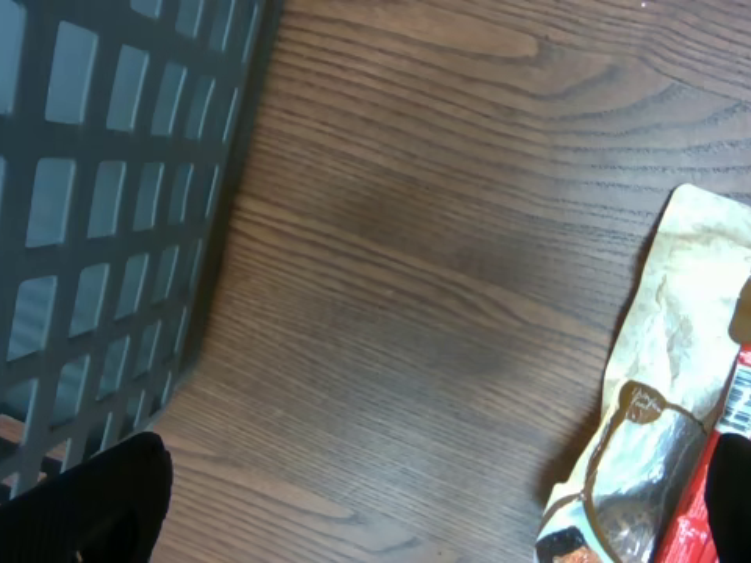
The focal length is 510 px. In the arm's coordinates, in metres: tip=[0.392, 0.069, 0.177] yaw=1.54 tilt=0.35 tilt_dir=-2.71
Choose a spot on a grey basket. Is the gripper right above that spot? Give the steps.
Grey basket: at (89, 91)
Spot straight below the gripper: (481, 296)
Offset right in the picture ~ -0.101 m
Offset up in the picture ~ 0.078 m
Picture right, in the arm's axes = (cos(yaw), sin(yaw)) = (cos(1.54), sin(1.54)) = (0.031, 1.000)
Picture up, in the arm's axes = (-sin(yaw), cos(yaw)) = (-1.000, 0.031)
Move = offset right * picture right + offset up * picture up = -0.101 * (0.031, 1.000) + 0.078 * (-1.000, 0.031) = (-0.081, -0.099) m
Target = tip + move = (0.392, 0.069) + (-0.081, -0.099) = (0.311, -0.030) m
Length of the move = sqrt((-0.081)**2 + (-0.099)**2) = 0.128 m
Lined up (within 0.02 m)? 0.128 >= 0.02, so no
